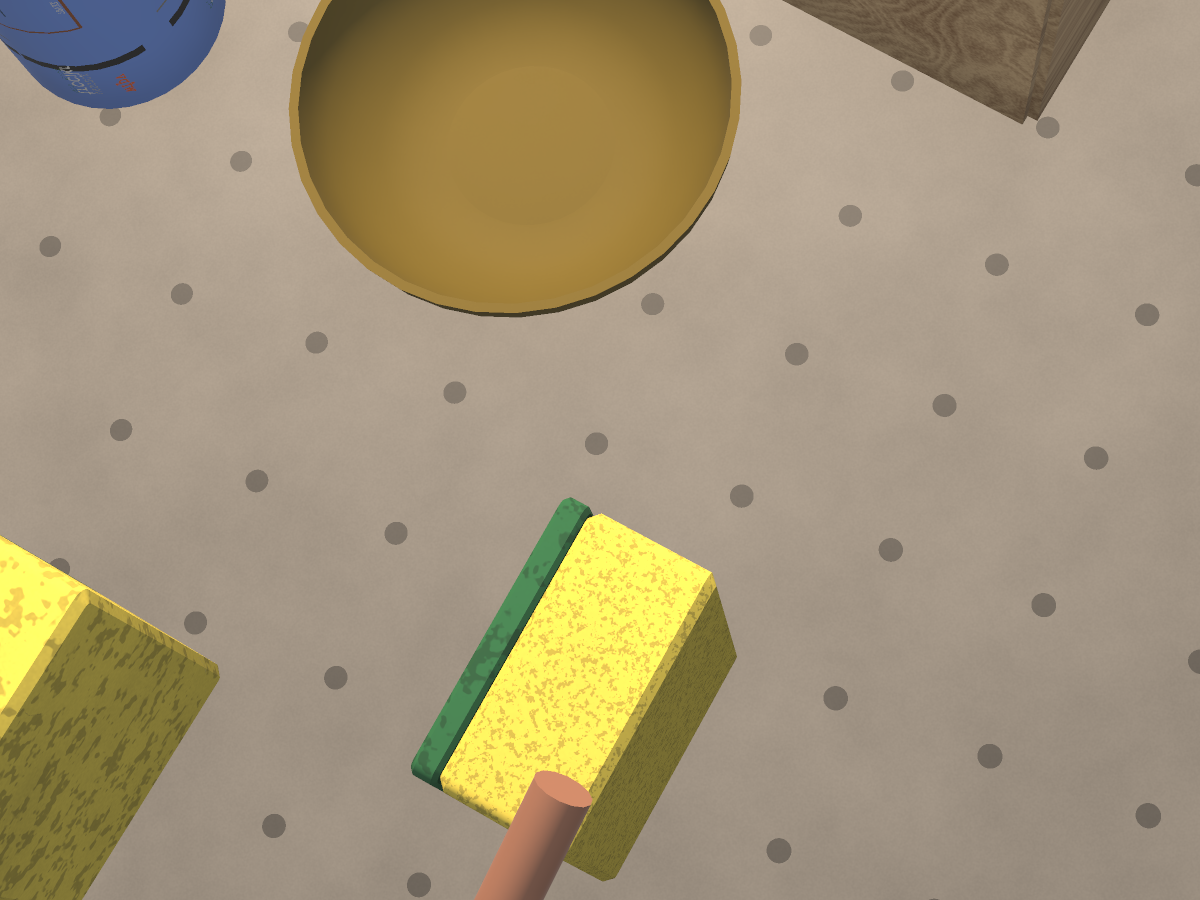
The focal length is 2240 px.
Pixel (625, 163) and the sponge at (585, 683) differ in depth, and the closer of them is the sponge at (585, 683).
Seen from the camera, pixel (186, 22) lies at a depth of 73 centimeters.
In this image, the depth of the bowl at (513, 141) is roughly 73 centimeters.
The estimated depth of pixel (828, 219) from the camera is 72 centimeters.
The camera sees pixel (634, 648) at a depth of 43 centimeters.
